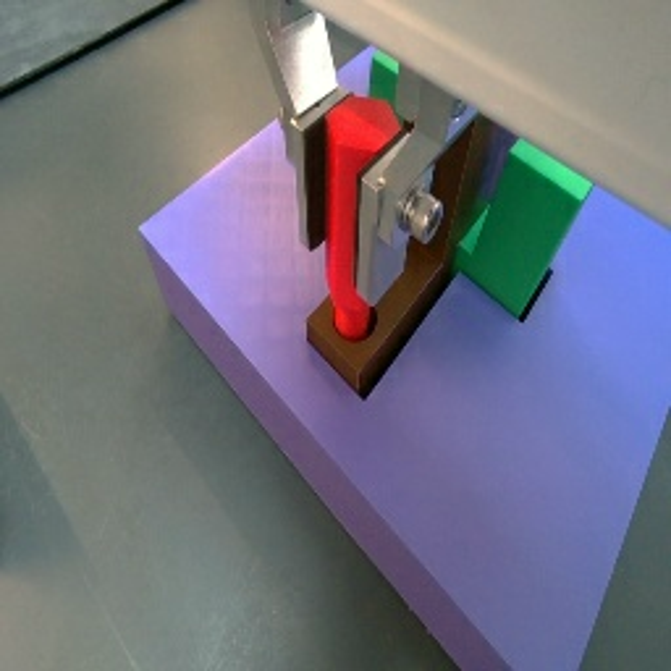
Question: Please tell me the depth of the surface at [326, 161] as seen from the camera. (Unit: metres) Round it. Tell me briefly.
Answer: The surface at [326, 161] is at a depth of 0.14 m.

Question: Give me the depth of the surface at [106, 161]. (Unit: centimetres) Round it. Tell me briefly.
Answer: The z-distance from the camera to the surface at [106, 161] is 31 cm.

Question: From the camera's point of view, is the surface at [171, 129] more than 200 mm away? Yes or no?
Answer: yes

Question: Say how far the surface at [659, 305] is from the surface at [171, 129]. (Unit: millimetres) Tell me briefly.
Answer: Measured in 3D, the distance from the surface at [659, 305] to the surface at [171, 129] is 333 mm.

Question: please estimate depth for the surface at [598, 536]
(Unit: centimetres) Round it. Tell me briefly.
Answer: From the lens, the surface at [598, 536] is about 15 cm away.

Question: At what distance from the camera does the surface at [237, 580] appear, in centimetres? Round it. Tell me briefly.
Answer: The surface at [237, 580] lies at roughly 19 cm from the camera.

